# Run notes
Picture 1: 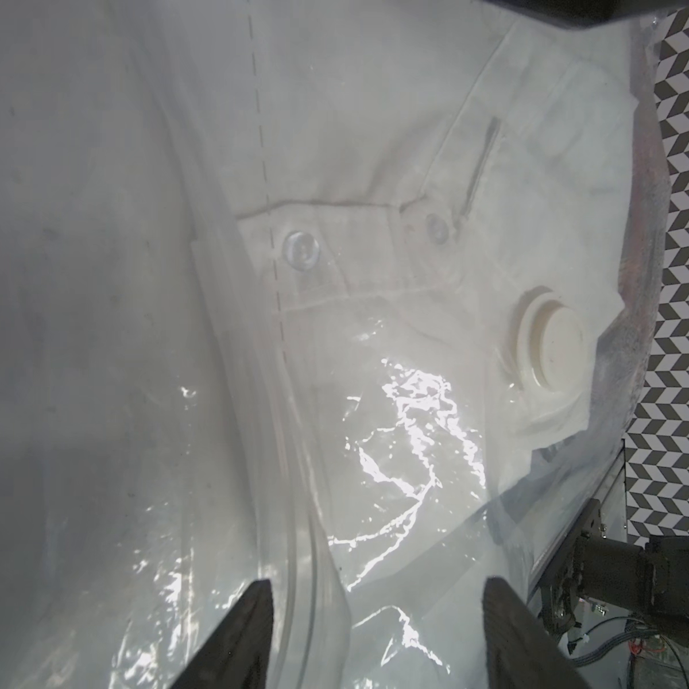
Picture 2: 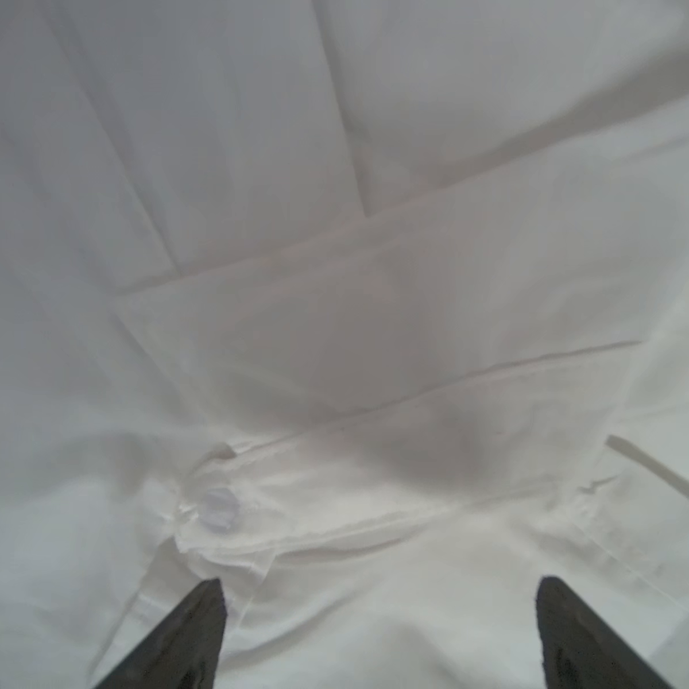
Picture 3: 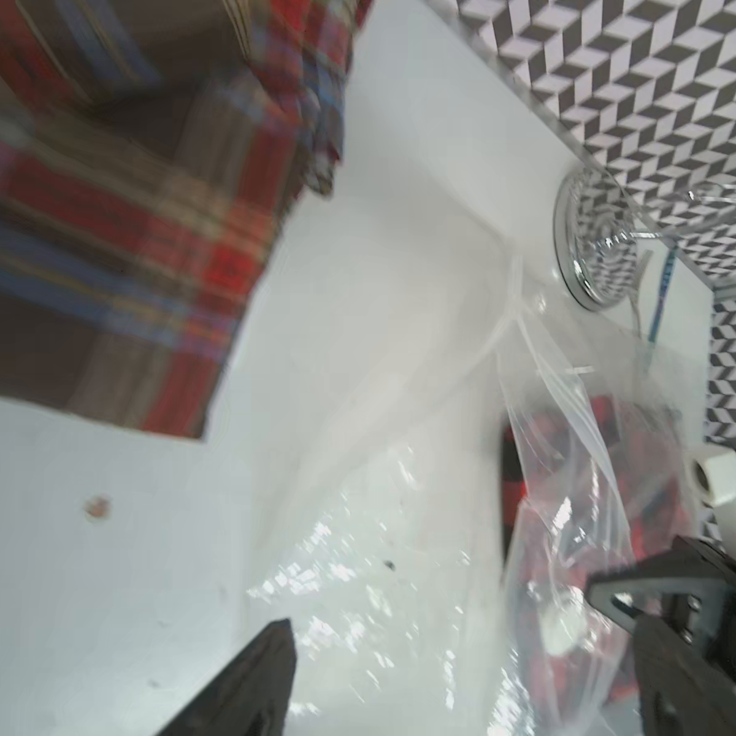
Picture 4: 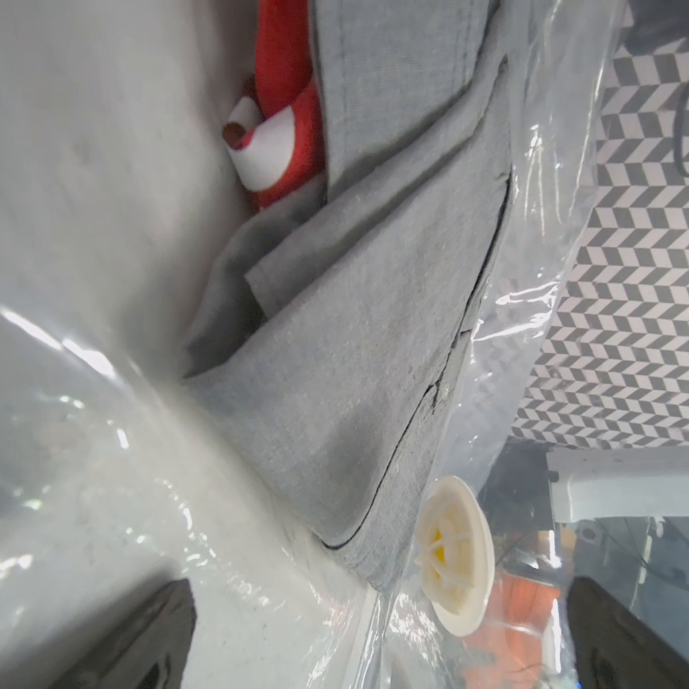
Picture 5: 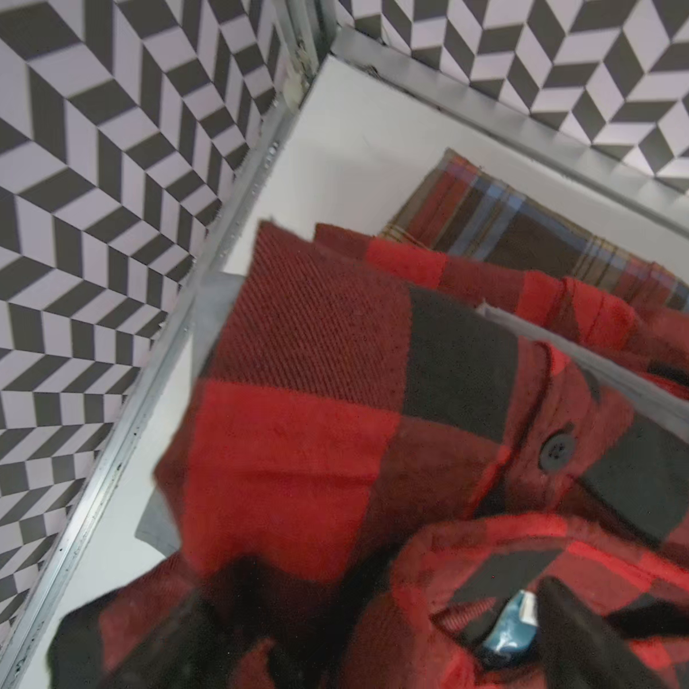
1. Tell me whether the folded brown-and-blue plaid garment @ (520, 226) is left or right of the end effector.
That's right.
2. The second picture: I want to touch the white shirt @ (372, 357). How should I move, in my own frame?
Move the gripper 11 millimeters to the right, 35 millimeters up and 39 millimeters forward.
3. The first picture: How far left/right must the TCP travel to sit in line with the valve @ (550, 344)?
107 millimeters to the right or so.
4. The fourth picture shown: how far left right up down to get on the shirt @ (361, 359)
7 millimeters to the right and 39 millimeters up.
